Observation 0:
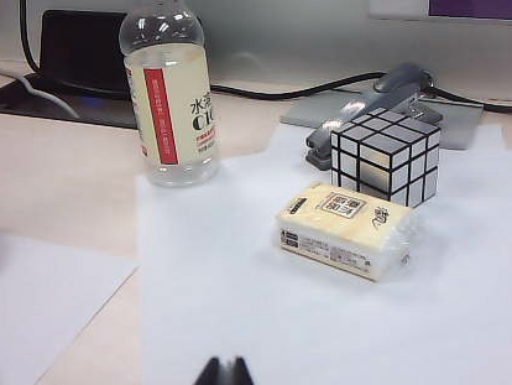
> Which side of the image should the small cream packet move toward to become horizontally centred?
Left.
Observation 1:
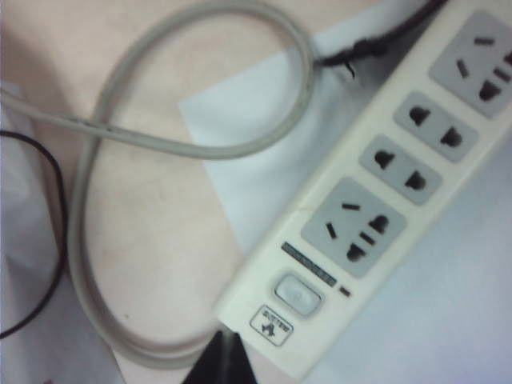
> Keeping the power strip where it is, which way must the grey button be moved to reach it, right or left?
Right.
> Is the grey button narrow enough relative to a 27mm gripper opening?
Yep.
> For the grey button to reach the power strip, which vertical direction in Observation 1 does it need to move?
Up.
